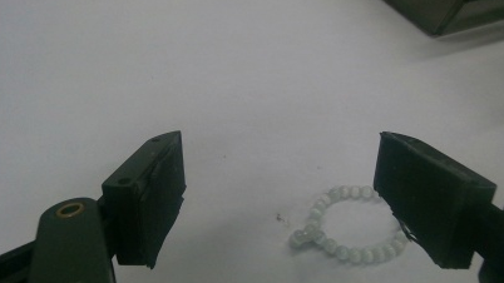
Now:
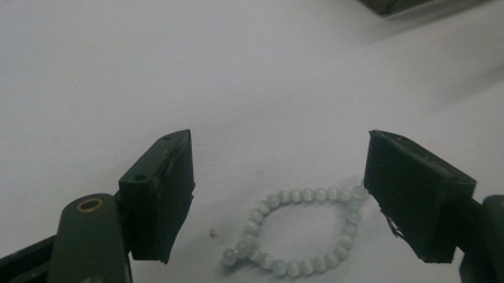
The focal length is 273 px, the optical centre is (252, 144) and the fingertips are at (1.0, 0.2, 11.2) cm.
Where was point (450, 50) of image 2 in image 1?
[500, 74]
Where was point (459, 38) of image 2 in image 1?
out of view
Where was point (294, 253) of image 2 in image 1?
[354, 242]
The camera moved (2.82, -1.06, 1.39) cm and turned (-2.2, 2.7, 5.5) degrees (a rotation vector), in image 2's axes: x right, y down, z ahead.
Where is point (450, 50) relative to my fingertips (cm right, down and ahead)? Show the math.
In image 1: (500, 74)
Lens distortion: small
With the camera's turn undone = (500, 74) rotated by (2.2, -2.7, -5.5) degrees = (472, 43)
Shift in x = 472 − 450 = 22 px
Pixels from centre = 472 − 252 = 220 px
Depth = (focal length × move right − pixels from centre × move ahead) ÷ shift = (273 × 2.82 − 220 × 1.39) ÷ 22 = (769.86 − 305.8) ÷ 22 = 464.06 ÷ 22 = 21.1 cm
Right of the camera ≈ 15.5 cm
Down from the camera ≈ -7.3 cm
From the fingertips = (right, down, depth) − fingertips = (15.5, -7.3, 21.1) − (1.0, 0.2, 11.2) = (14.5, -7.5, 9.9) cm
If I closed now, would that point be between the fingertips? no
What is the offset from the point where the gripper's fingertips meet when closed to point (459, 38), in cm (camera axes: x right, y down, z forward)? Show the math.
In image 1: out of view, so can't triangulate
Depth by eye ≈ 21.5 cm
Right of the camera ≈ 16.5 cm
Down from the camera ≈ -8.5 cm
From the fingertips = (right, down, depth) − fingertips = (16.5, -8.5, 21.5) − (1.0, 0.2, 11.2) = (15.5, -8.7, 10.3) cm
If I closed now, would that point be between the fingertips? no
